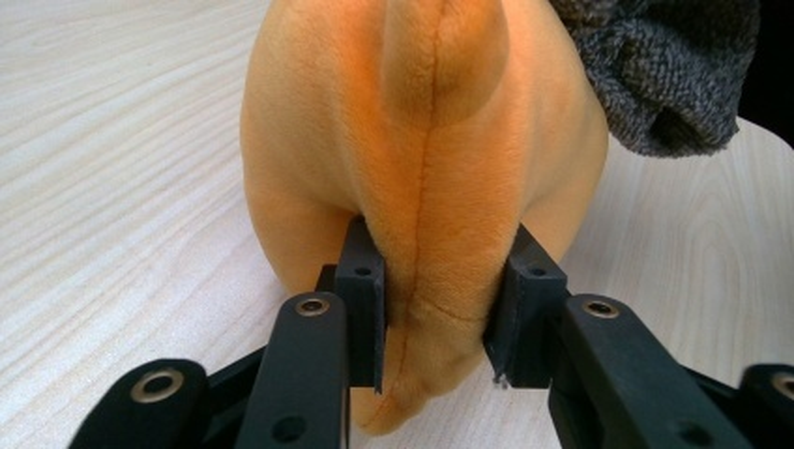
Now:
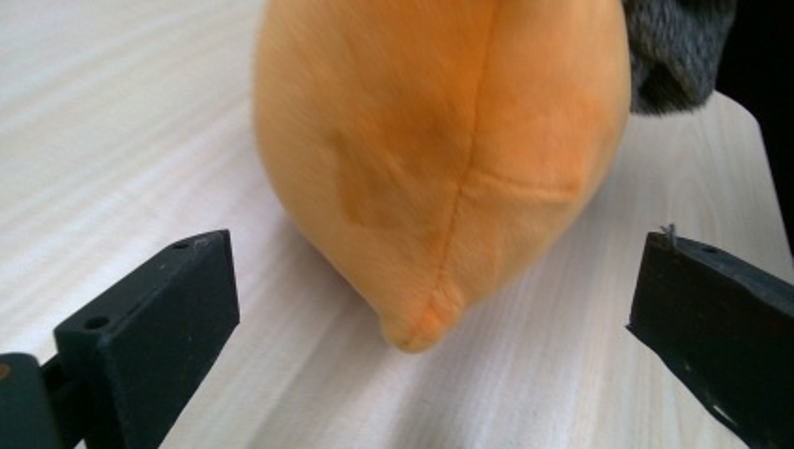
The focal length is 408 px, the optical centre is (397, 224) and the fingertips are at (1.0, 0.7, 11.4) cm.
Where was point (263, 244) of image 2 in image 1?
[253, 295]
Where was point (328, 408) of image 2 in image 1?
out of view
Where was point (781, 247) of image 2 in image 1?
out of view
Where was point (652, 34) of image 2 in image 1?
[653, 80]
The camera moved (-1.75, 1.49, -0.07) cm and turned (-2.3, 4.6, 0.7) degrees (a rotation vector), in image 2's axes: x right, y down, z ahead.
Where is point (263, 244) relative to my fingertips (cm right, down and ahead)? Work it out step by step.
Match in image 1: (253, 295)
Lens distortion: small
Without the rotation = (253, 295) rotated by (2.3, -4.6, -0.7) degrees = (217, 282)
Shift in x = 217 - 263 = -46 px
Pixels from centre = 217 - 397 = -180 px
Depth = (focal length · move right - pixels from centre · move ahead) / shift = (408 · (-1.75) - (-180) · (-0.07)) / (-46) = (-714 - 12.6) / (-46) = -726.6 / (-46) = 15.8 cm
Right of the camera = (x - centre x) · depth / focal length = (263 - 397) · 15.8 / 408 = -5.2 cm
Down from the camera = (y - centre y) · depth / focal length = (244 - 224) · 15.8 / 408 = 0.8 cm
Offset = (right, down, depth) - fingertips = (-5.2, 0.8, 15.8) - (1.0, 0.7, 11.4) = (-6.2, 0.1, 4.4) cm
Between the fingers? no
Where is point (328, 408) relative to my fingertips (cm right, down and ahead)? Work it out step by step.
Match in image 1: out of view, so can't triangulate
Depth by eye ≈ 12.3 cm
Right of the camera = (x - centre x) · depth / focal length = (328 - 397) · 12.3 / 408 = -2.1 cm
Down from the camera = (y - centre y) · depth / focal length = (408 - 224) · 12.3 / 408 = 5.5 cm
Offset = (right, down, depth) - fingertips = (-2.1, 5.5, 12.3) - (1.0, 0.7, 11.4) = (-3.1, 4.8, 0.9) cm
Between the fingers? no
